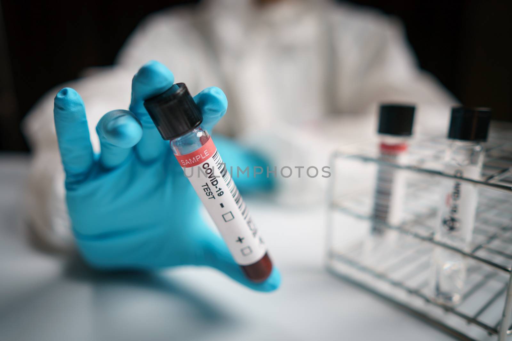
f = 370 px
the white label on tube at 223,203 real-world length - 57 millimeters
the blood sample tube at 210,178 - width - 16 millimeters
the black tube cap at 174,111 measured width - 21 millimeters
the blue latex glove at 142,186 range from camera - 203 millimeters
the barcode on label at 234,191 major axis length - 42 millimeters
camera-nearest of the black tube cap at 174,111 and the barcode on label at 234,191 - the black tube cap
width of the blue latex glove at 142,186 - 107 millimeters
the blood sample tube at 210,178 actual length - 93 millimeters
